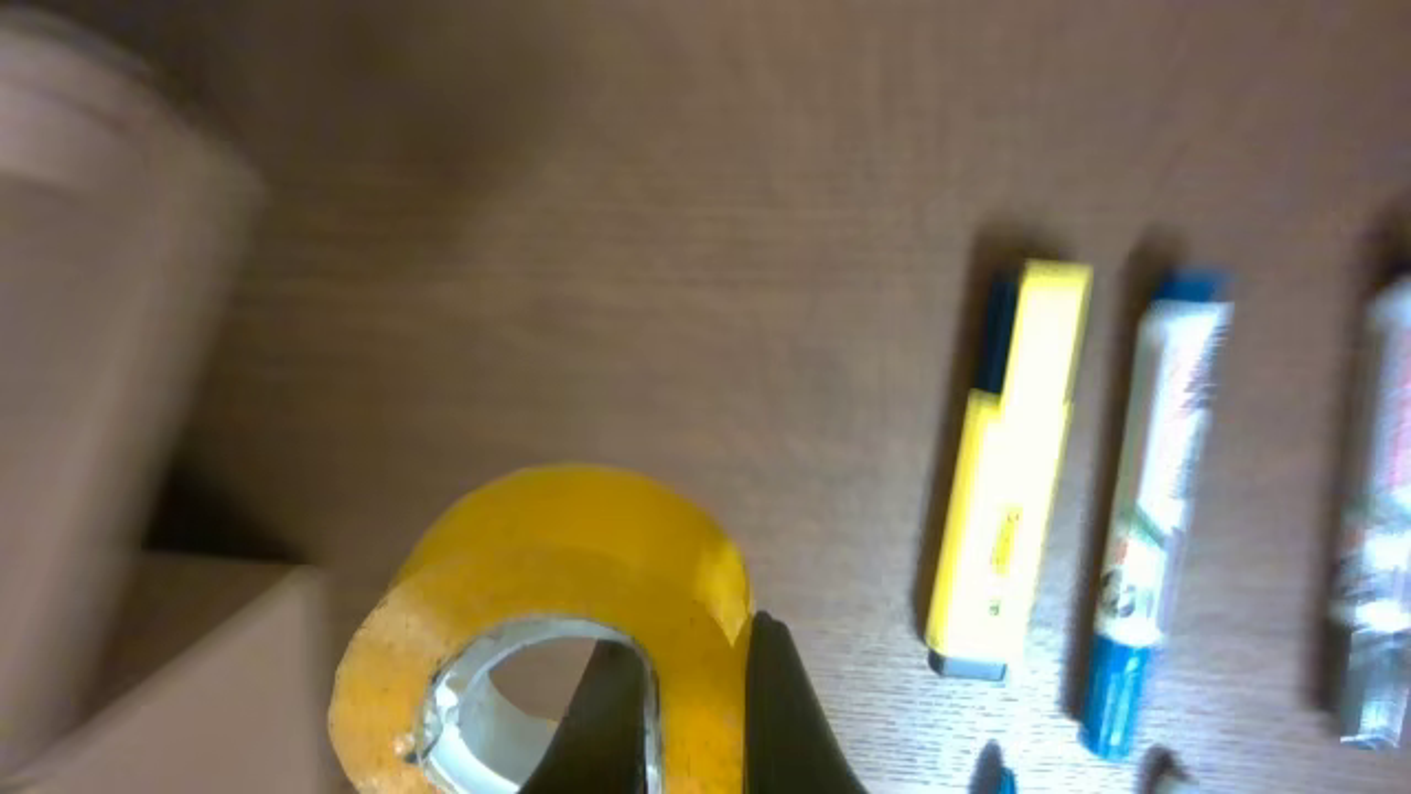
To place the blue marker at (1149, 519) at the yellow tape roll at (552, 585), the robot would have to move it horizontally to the left in the image.
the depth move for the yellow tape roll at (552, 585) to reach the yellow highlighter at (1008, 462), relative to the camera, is farther
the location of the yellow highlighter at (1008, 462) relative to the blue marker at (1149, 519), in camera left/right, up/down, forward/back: 0.039 m left, 0.016 m up and 0.002 m back
